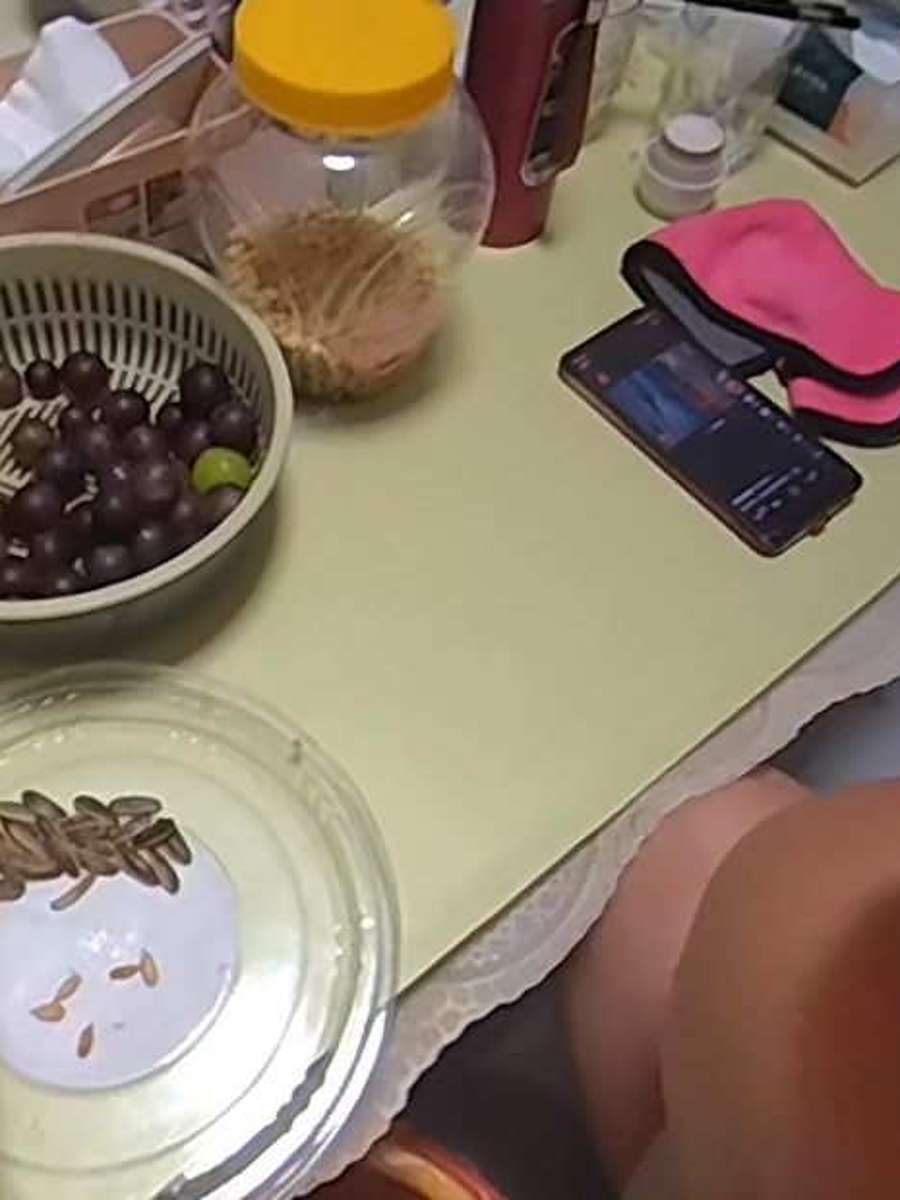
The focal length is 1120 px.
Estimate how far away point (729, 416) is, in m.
0.608
